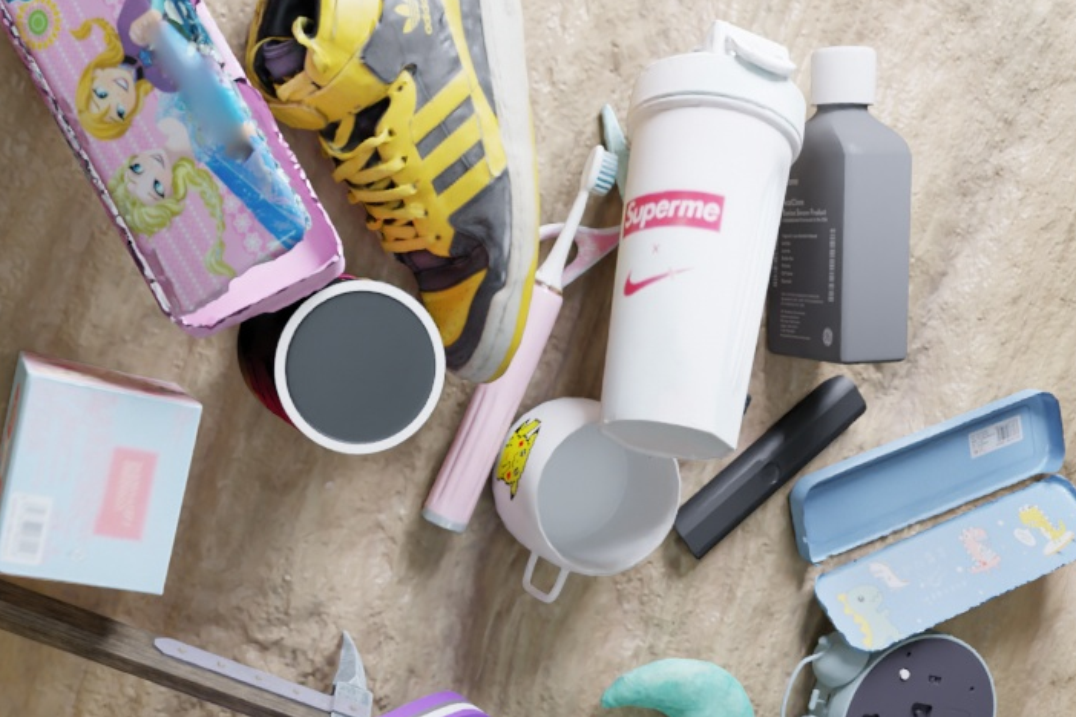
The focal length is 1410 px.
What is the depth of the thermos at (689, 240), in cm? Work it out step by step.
Edge pixels: (730, 24), (669, 459)
Actual size across the view ≈ 22.9 cm
Apparent size = √((730 − 669)² + (459 − 24)²) = 439 px
Distance from the camera = focal length × actual size / apparent size = 1410 × 22.9 / 439 = 73.6 cm
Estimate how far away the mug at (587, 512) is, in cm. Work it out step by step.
Edge pixels: (554, 399), (552, 601)
Actual size across the view ≈ 11.3 cm
Apparent size = √((554 − 552)² + (601 − 399)²) = 202 px
Distance from the camera = focal length × actual size / apparent size = 1410 × 11.3 / 202 = 78.9 cm
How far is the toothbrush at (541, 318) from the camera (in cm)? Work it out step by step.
Edge pixels: (615, 154), (425, 520)
Actual size across the view ≈ 22.3 cm
Apparent size = √((615 − 425)² + (520 − 154)²) = 412 px
Distance from the camera = focal length × actual size / apparent size = 1410 × 22.3 / 412 = 76.3 cm
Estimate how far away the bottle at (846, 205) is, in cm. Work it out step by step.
Edge pixels: (846, 45), (836, 364)
Actual size across the view ≈ 18.3 cm
Apparent size = √((846 − 836)² + (364 − 45)²) = 319 px
Distance from the camera = focal length × actual size / apparent size = 1410 × 18.3 / 319 = 80.9 cm
